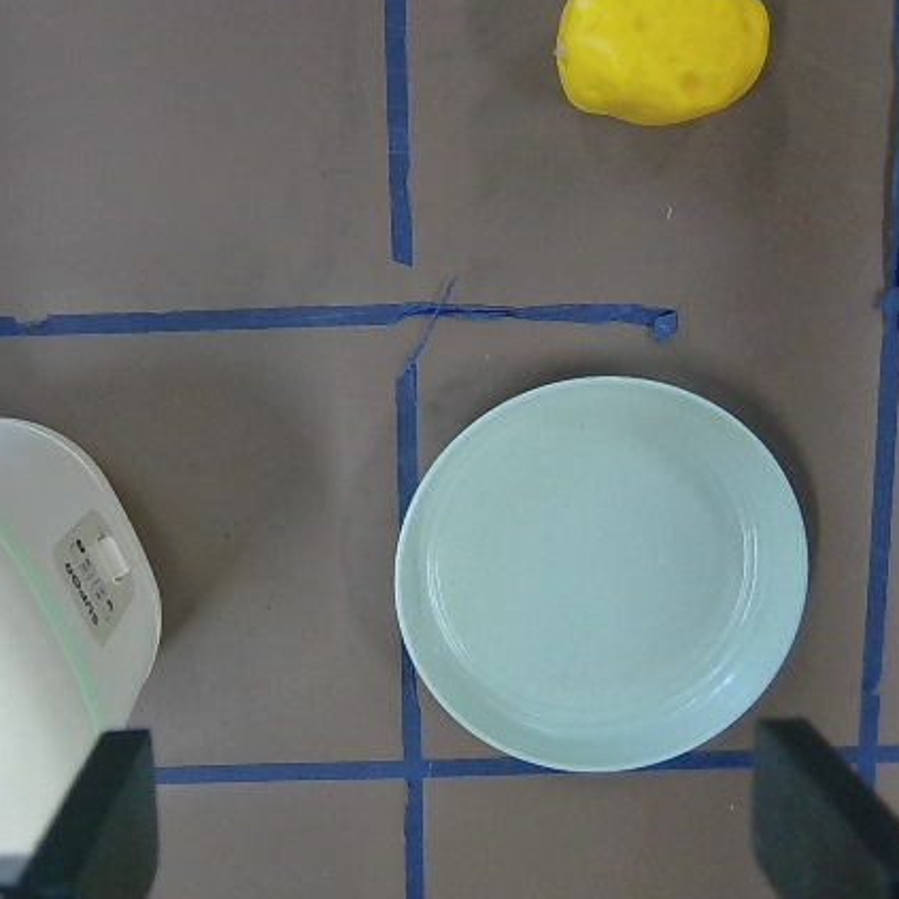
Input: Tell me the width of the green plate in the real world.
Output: 20.1 centimetres
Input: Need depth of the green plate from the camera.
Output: 49.1 centimetres
